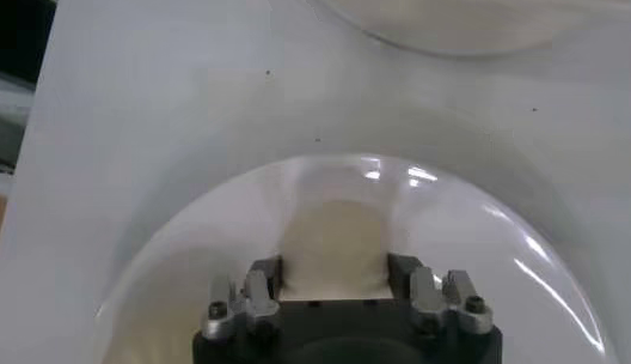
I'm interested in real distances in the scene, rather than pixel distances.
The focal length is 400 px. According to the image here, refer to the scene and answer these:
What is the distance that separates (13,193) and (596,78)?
0.41 metres

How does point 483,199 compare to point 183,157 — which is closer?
point 483,199

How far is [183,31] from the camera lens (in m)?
0.28

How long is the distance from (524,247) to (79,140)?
0.976 feet

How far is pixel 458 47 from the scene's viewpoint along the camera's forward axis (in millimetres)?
274

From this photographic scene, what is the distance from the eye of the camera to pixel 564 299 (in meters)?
0.23

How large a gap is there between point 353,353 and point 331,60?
0.21 metres

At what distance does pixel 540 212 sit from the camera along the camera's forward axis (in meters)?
0.26

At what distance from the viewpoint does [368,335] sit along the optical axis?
0.14 metres

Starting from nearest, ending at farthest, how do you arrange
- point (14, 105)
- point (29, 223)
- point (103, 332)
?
point (103, 332)
point (29, 223)
point (14, 105)

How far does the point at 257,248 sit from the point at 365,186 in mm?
77

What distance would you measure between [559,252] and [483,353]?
0.525 ft

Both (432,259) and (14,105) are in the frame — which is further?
(14,105)

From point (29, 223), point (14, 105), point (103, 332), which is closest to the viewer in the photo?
point (103, 332)

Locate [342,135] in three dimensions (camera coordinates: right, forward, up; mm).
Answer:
(19, 270, 32)

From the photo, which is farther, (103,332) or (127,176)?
(127,176)

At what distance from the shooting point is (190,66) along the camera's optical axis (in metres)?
0.28

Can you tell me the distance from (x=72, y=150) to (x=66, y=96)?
0.129 feet

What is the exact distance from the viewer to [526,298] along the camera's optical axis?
0.771ft

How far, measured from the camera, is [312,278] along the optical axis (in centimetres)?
22.1

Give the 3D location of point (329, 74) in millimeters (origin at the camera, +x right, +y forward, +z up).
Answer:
(10, 277, 75)

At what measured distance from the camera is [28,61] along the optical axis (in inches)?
28.19

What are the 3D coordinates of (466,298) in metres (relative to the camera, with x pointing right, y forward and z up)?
(0.061, 0.157, -0.047)
